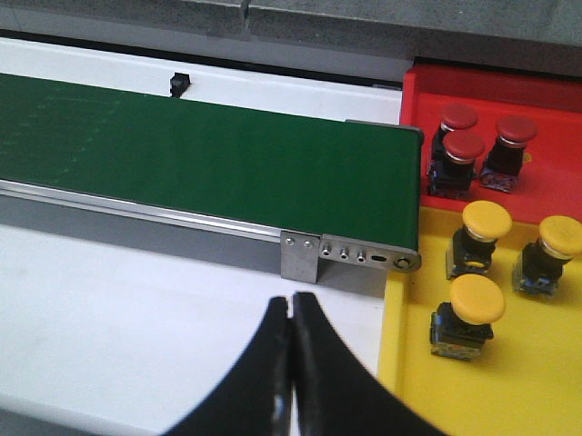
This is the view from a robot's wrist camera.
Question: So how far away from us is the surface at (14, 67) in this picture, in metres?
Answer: Estimated at 0.649 metres.

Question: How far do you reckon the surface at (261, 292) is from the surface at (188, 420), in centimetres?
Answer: It's about 34.5 centimetres.

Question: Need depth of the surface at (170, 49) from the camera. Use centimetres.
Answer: Depth: 65.8 centimetres.

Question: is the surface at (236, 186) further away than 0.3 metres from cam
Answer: yes

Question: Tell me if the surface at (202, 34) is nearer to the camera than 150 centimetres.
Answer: yes

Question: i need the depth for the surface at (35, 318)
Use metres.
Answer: That's 0.390 metres.

